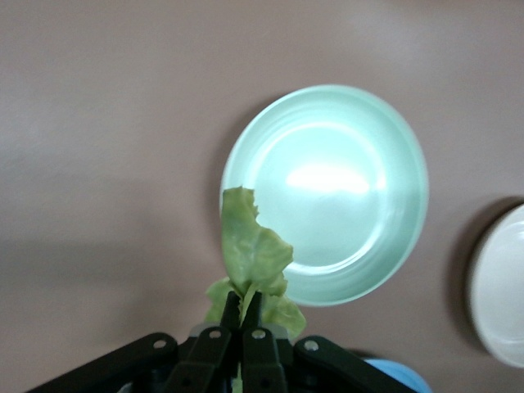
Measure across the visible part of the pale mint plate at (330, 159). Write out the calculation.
Actual size ~ 19.5 cm
Opposite edges: (278, 100), (389, 276)
Apparent size = sqrt((389 - 278)**2 + (276 - 100)**2) = 208 px
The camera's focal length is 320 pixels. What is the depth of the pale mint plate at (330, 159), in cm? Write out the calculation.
Depth = focal length * actual size / apparent size = 320 * 19.5 / 208 = 30.0 cm
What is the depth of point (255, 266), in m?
0.15
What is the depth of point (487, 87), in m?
0.35
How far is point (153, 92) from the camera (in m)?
0.27
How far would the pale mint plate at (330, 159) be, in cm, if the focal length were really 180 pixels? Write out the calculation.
Depth = focal length * actual size / apparent size = 180 * 19.5 / 208 = 16.9 cm
